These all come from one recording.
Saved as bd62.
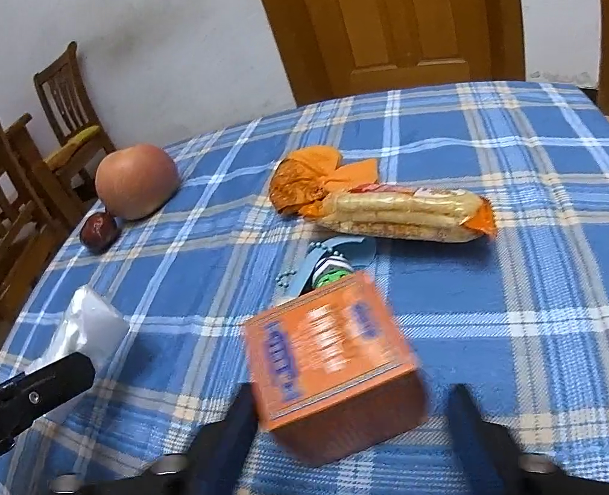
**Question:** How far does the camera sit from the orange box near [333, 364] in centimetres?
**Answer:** around 10.2 centimetres

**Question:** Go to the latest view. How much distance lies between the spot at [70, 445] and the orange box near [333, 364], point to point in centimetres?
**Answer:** around 17.8 centimetres

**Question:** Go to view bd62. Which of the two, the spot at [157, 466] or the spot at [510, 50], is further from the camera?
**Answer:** the spot at [510, 50]

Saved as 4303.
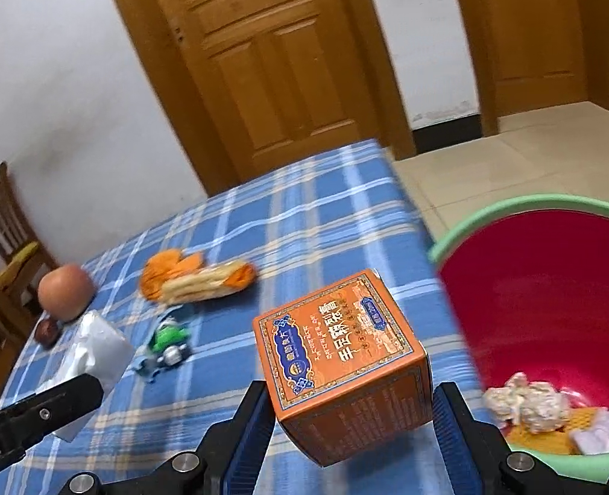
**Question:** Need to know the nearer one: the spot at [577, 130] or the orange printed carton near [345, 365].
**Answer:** the orange printed carton near [345, 365]

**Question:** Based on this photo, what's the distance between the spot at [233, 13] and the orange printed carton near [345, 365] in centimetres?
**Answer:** around 178.6 centimetres

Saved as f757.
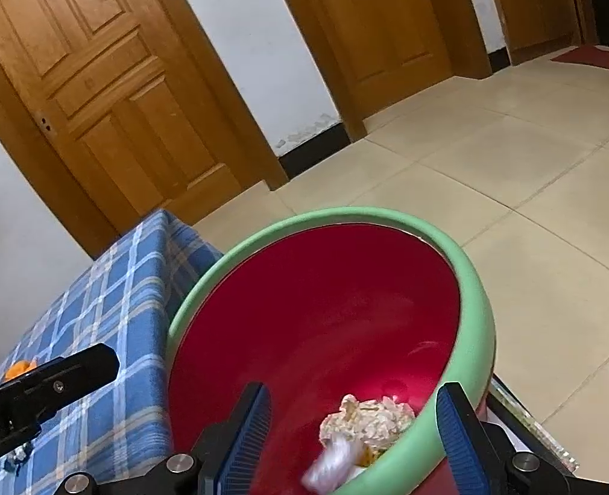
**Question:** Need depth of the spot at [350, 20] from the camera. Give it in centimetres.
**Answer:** around 164.5 centimetres

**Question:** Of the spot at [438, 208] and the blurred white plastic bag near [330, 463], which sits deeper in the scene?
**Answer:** the spot at [438, 208]

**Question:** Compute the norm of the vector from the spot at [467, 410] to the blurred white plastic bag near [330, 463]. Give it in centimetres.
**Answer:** around 30.2 centimetres

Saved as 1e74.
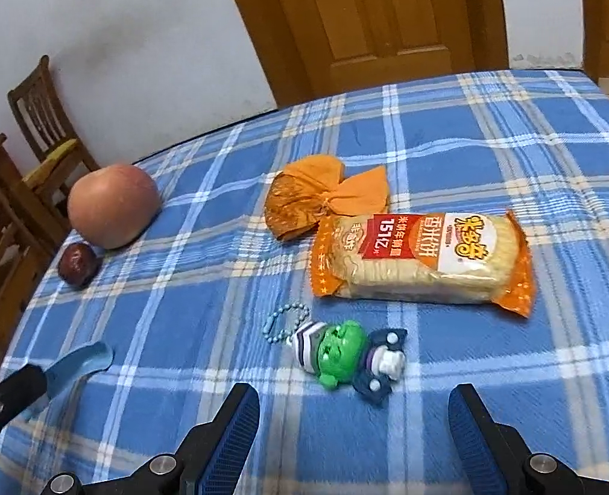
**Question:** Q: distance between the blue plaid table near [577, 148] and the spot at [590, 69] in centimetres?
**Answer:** around 155.4 centimetres

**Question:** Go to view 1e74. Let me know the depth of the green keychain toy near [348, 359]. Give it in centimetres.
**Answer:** around 12.8 centimetres

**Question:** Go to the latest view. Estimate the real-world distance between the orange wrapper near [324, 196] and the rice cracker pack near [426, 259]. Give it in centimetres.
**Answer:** around 7.8 centimetres

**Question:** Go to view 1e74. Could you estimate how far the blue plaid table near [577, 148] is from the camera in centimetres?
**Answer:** around 18.0 centimetres

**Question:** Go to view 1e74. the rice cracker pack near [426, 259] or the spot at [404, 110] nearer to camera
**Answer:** the rice cracker pack near [426, 259]

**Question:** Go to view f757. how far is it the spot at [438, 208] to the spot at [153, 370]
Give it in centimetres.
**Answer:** around 103.2 centimetres

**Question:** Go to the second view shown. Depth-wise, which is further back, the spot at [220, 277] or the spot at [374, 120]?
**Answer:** the spot at [374, 120]

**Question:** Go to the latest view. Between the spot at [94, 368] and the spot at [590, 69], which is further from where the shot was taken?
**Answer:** the spot at [590, 69]

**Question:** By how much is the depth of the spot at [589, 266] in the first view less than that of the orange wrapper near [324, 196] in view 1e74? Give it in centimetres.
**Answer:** 6.2 centimetres

